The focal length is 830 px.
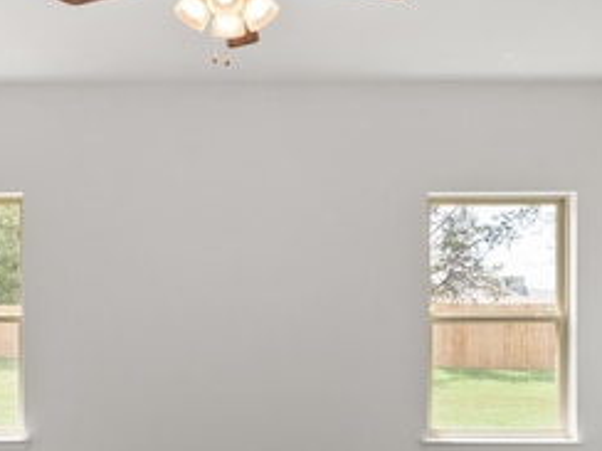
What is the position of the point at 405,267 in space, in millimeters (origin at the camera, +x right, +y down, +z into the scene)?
(630, 272, 5160)

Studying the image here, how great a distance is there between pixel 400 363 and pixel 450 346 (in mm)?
358

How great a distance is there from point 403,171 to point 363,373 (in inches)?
49.7

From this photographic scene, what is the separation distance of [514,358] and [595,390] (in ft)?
1.68

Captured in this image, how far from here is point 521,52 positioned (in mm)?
4831

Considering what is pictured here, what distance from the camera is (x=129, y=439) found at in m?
4.85

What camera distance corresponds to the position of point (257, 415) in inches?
195

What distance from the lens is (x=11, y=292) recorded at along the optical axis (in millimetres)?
5009

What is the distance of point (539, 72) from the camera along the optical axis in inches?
204

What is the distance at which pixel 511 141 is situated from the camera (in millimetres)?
5333

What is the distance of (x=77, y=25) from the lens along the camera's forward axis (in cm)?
421

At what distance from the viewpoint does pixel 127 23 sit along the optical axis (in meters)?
4.20

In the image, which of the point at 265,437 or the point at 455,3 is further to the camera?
the point at 265,437

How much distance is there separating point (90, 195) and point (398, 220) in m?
1.90

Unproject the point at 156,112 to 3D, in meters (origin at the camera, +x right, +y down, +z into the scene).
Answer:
(-0.90, -0.68, 5.15)

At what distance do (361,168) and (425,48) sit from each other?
85 centimetres

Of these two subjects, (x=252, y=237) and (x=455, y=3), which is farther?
(x=252, y=237)

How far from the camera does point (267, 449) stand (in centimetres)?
491

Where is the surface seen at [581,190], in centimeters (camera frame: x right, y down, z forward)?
(169, -18, 533)

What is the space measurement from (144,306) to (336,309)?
118cm
